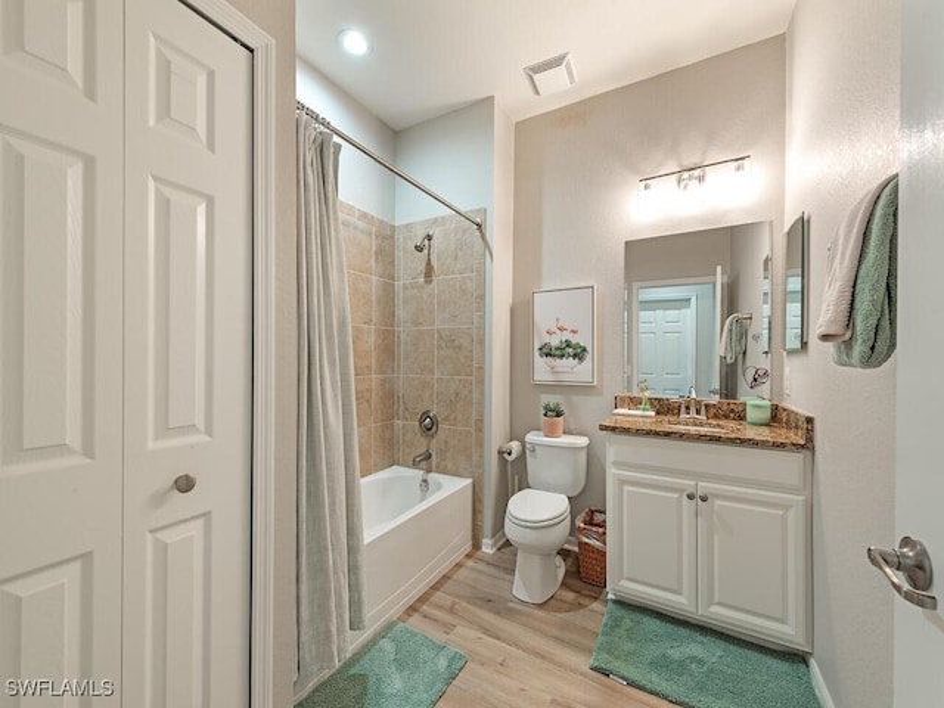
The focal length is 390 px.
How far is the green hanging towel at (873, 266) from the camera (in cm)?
77.3
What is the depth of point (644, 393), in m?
2.255
